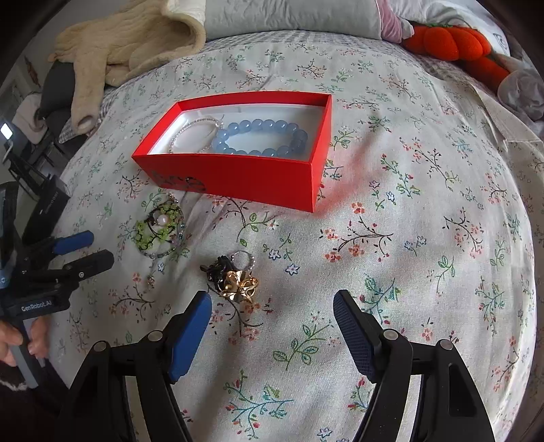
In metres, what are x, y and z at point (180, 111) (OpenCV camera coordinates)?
(-0.110, -0.153, 0.199)

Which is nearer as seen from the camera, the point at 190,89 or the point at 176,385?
the point at 176,385

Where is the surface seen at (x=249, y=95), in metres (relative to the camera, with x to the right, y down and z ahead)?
(-0.023, -0.139, 0.168)

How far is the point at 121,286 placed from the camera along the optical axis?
167 mm

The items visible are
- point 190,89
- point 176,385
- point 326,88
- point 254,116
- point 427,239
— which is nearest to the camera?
point 176,385

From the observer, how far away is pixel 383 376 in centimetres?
5.2

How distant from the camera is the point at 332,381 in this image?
0.356 ft

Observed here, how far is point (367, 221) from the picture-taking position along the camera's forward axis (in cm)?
15.6

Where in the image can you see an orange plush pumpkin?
[445, 37]

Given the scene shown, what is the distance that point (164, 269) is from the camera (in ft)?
0.564

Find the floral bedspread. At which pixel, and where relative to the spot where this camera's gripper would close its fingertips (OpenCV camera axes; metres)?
(425, 254), offset (0.121, -0.024, 0.006)

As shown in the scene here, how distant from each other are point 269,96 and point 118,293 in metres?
0.241

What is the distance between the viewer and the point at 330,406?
10.1 cm

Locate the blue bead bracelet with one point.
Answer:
(259, 137)

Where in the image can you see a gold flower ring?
[240, 286]

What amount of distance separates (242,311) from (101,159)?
0.374 m

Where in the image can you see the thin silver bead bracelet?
[193,134]

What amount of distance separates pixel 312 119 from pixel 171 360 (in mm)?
183

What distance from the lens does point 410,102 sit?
0.234 m

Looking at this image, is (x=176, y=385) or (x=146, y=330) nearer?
(x=176, y=385)

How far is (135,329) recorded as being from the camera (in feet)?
0.482

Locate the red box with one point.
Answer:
[238,176]

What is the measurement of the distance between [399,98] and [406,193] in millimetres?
225
